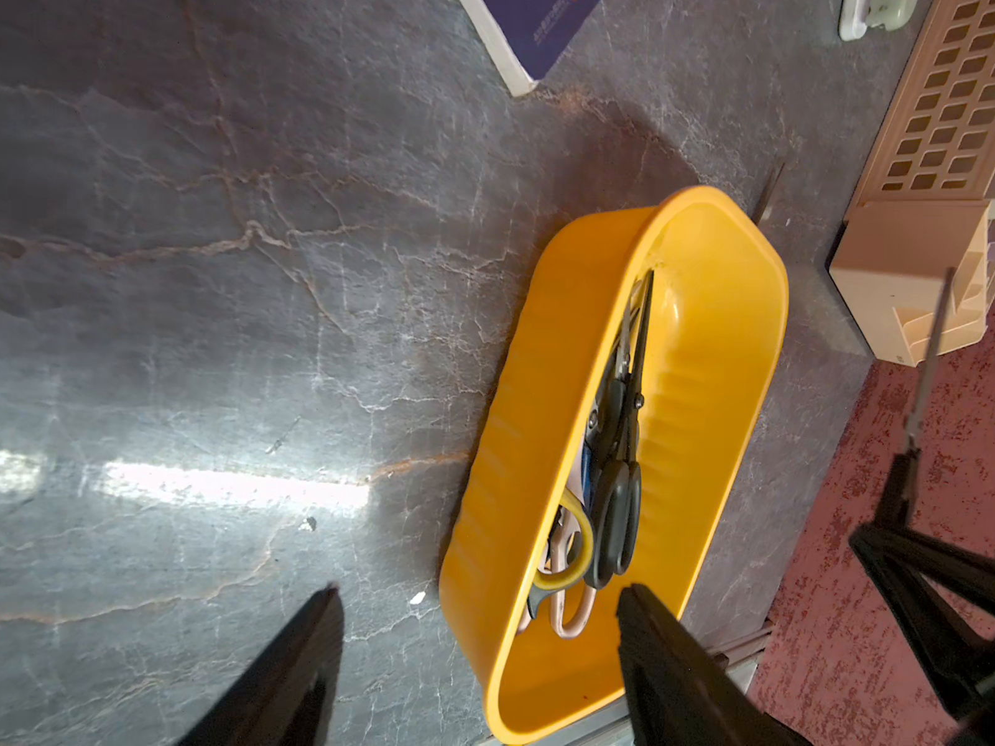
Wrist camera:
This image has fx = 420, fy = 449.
The dark purple book @ x=528, y=29 remains still. In the picture, must the scissors @ x=611, y=436 travel down or up to get to it?
A) down
B) up

B

would the dark purple book @ x=528, y=29 travel farther from the camera or closer to it on its way to the scissors @ x=611, y=436?
A) farther
B) closer

A

So in this frame, is the gripper off to the right or the left of the dark purple book @ x=528, y=29?
A) right
B) left

B

Is the scissors @ x=611, y=436 located right or left of the gripper in the camera view?
A) right
B) left

A

